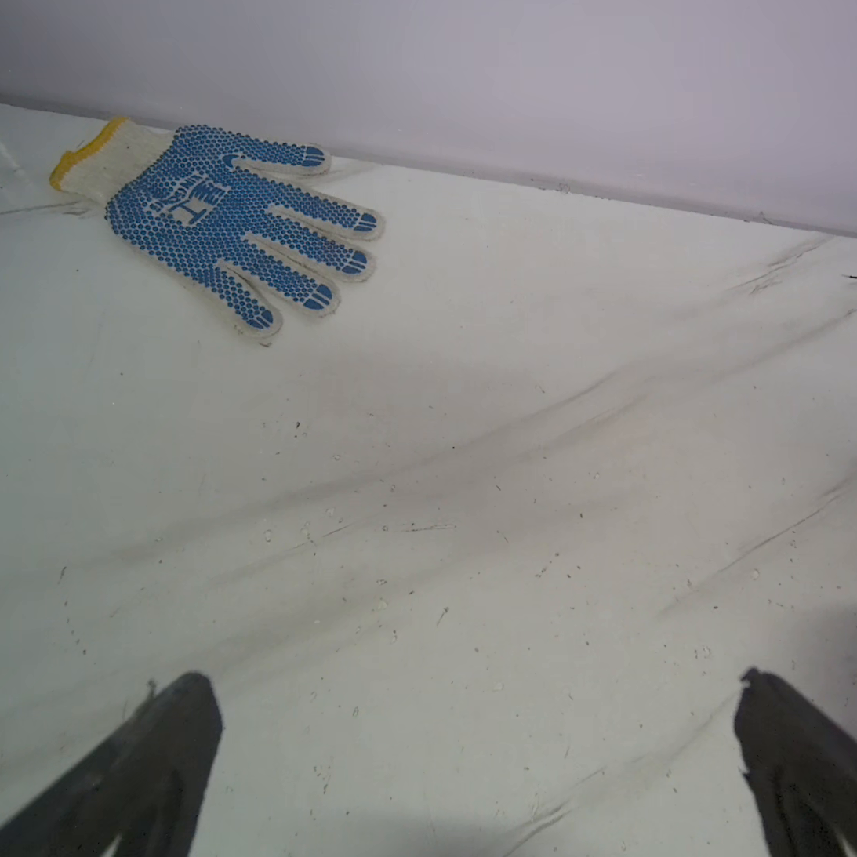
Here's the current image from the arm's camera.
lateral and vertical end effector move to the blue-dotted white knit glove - left: 170 millimeters, then up: 23 millimeters
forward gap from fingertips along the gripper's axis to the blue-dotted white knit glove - 316 millimeters
